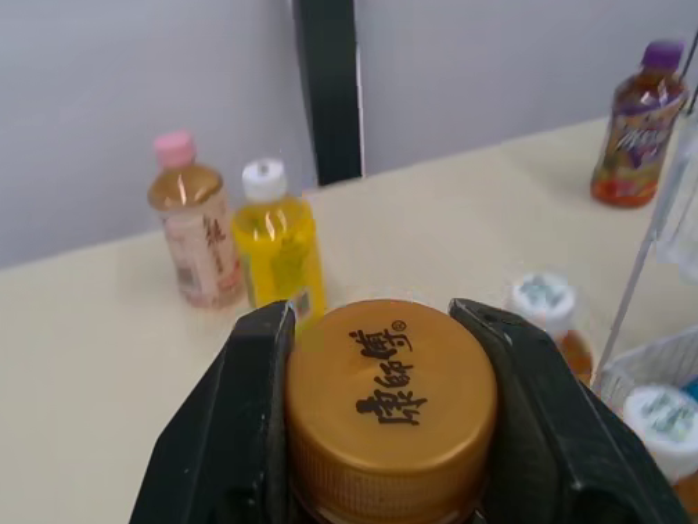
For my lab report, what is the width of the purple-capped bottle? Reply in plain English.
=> The purple-capped bottle is approximately 53 millimetres in width.
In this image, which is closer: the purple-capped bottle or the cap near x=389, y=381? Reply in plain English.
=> Of the cap near x=389, y=381 and the purple-capped bottle, the one nearer the lens is the cap.
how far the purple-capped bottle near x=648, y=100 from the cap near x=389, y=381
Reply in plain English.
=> The Euclidean distance from the purple-capped bottle near x=648, y=100 to the cap near x=389, y=381 measures 521 millimetres.
